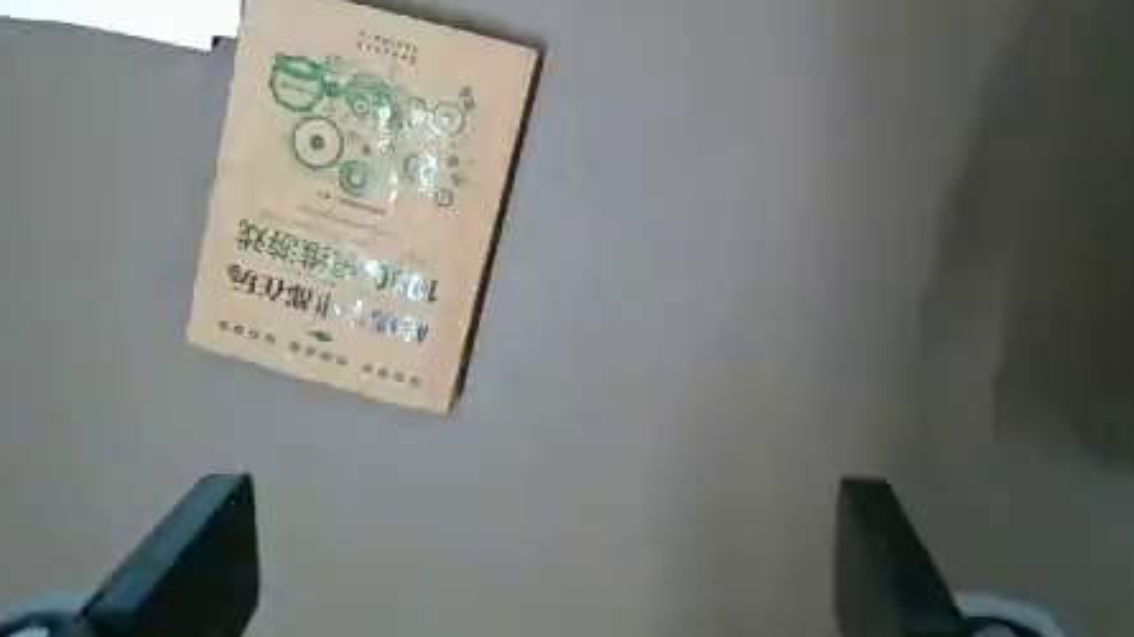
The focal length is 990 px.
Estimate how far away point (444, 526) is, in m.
0.64
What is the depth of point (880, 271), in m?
0.58
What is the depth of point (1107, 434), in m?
0.59
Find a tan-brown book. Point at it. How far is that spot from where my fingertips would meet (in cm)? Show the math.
Where the fingertips would meet: pixel (553, 493), depth ≈ 15.6 cm
Tan-brown book: pixel (373, 133), depth ≈ 58.1 cm
Forward = object depth − fingertip depth = 58.1 − 15.6 = 42.5 cm
Right of the fingertips ≈ -12.8 cm
Down from the fingertips ≈ -7.3 cm
Total distance = √(forward² + right² + down²) = √(42.5² + (-12.8)² + (-7.3)²) = 45.0 cm
